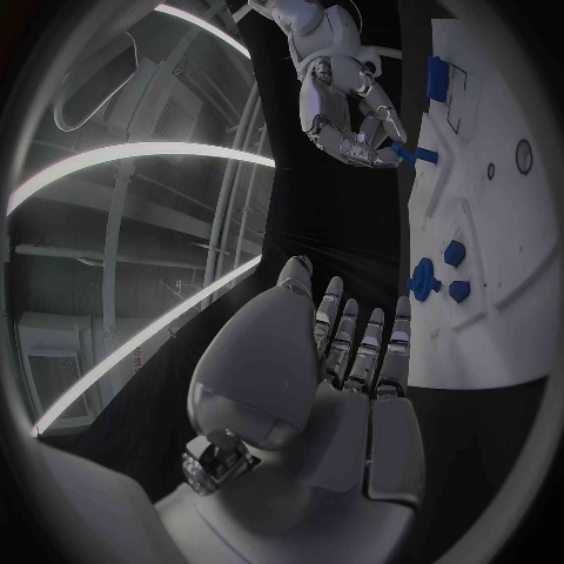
What's the as-the-crow-flies distance from pixel (424, 324) to pixel (200, 208), in centimeters?
275
What's the z-distance of pixel (424, 321) from the camera, in centimeters?
19
Which is at a greater distance from the camera, pixel (200, 208) or pixel (424, 324)?
pixel (200, 208)
Is pixel (264, 140) at less than 540 centimeters from the camera?
yes
From the camera, how far is pixel (179, 249), in centimeters?
213
